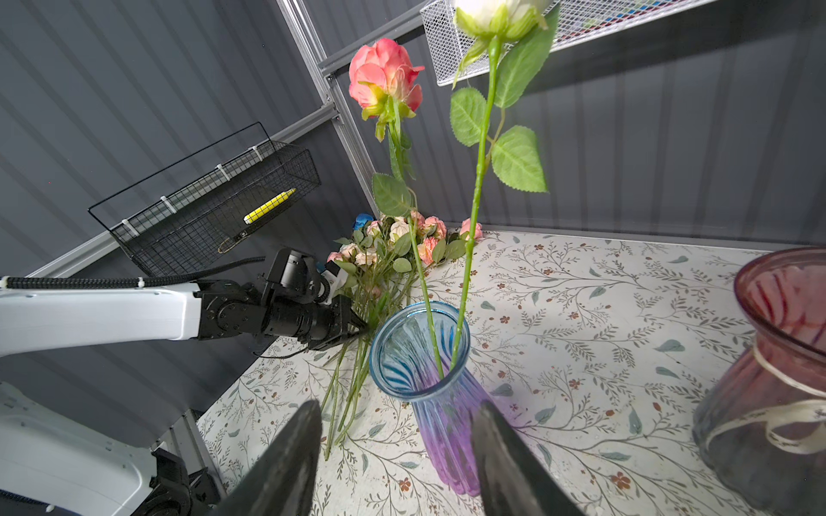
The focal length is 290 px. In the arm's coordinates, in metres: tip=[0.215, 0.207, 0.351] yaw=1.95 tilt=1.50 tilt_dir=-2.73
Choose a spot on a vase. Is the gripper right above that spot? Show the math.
Vase: pixel (408, 353)
Spot straight below the gripper: below the picture
Error right in the picture ≈ -0.042 m
Error up in the picture ≈ 0.154 m
Picture right, in the arm's axes = (cos(yaw), sin(yaw)) = (cos(1.95), sin(1.95)) = (-0.370, 0.929)
Picture up, in the arm's axes = (-sin(yaw), cos(yaw)) = (-0.929, -0.370)
Move = error right × picture right + error up × picture up = -0.042 × (-0.370, 0.929) + 0.154 × (-0.929, -0.370) = (-0.128, -0.096) m
Target = tip + move = (0.215, 0.207) + (-0.128, -0.096) = (0.087, 0.111) m
Length of the move = √((-0.128)² + (-0.096)²) = 0.160 m
Lined up (within 0.02 m)? 0.160 ≥ 0.02, so no
